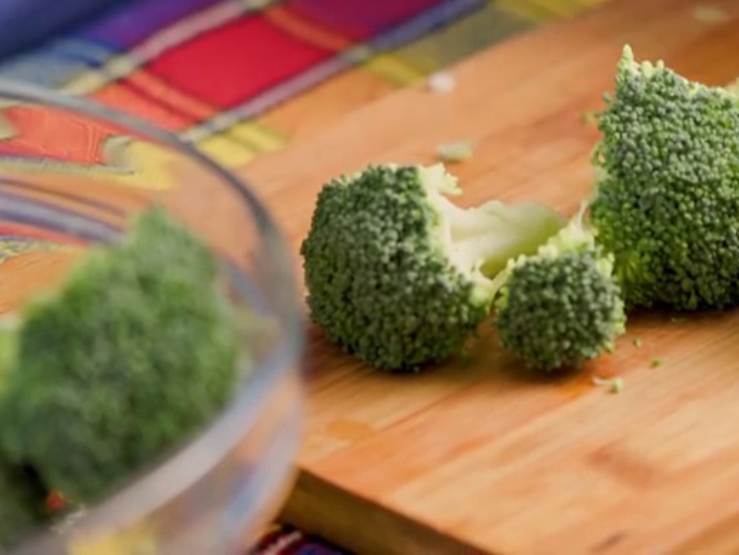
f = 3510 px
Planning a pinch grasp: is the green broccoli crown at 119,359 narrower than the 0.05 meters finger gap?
no
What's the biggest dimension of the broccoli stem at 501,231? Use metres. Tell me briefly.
Somewhere around 0.030 meters.
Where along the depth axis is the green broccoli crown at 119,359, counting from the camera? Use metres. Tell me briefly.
That's 0.766 meters.
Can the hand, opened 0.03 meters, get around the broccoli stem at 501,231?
yes
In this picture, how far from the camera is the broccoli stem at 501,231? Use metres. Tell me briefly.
Estimated at 0.934 meters.
